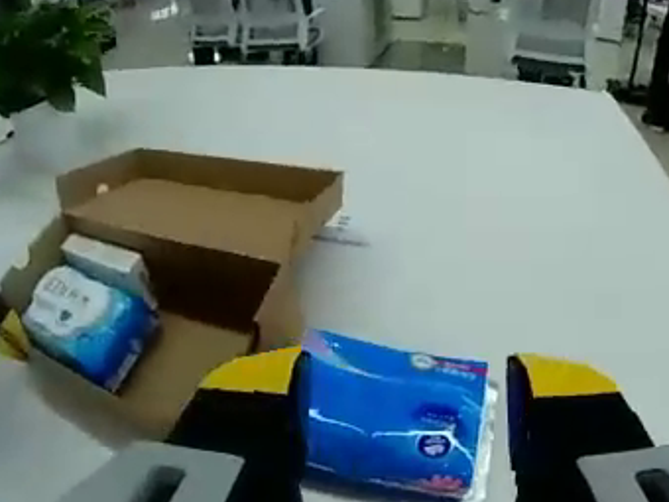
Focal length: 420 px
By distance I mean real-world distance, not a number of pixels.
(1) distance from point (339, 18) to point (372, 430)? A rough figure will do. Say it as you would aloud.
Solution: Three hundred fifteen centimetres
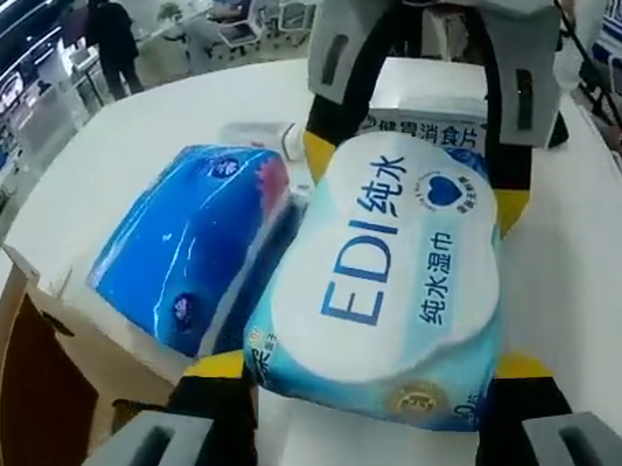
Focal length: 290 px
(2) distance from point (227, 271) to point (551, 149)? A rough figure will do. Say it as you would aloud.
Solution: Thirty centimetres
